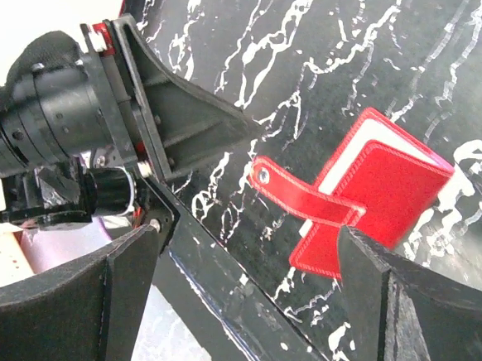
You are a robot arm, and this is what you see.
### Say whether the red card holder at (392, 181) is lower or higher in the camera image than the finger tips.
Higher.

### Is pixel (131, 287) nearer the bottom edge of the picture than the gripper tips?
Yes.

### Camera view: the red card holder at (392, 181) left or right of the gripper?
Right.

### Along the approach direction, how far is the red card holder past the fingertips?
About 2.7 inches.

